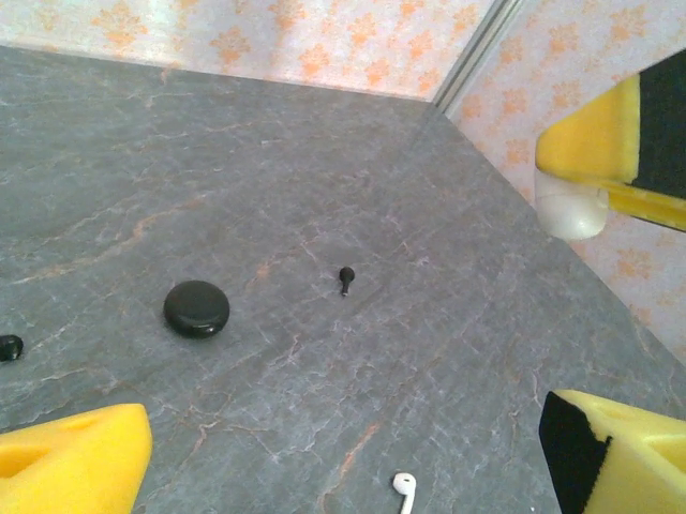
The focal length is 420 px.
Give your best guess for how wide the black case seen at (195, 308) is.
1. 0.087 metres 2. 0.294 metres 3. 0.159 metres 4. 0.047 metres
4

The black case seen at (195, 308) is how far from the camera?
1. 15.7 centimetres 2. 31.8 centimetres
2

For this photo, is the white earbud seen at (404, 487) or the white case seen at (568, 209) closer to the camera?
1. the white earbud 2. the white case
2

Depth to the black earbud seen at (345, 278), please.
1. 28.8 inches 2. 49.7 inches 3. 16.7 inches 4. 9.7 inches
3

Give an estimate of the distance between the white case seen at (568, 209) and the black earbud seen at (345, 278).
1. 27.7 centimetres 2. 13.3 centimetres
1

